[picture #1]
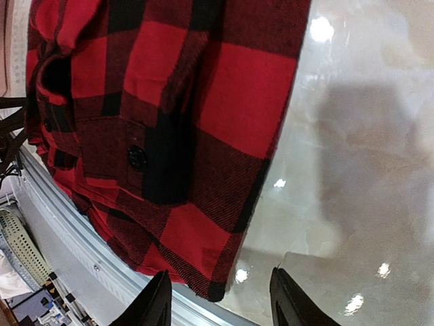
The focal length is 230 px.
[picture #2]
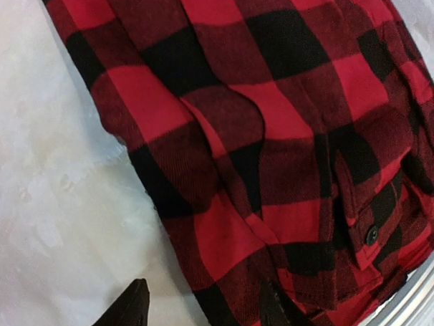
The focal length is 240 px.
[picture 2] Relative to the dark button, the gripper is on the left.
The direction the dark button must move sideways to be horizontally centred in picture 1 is right.
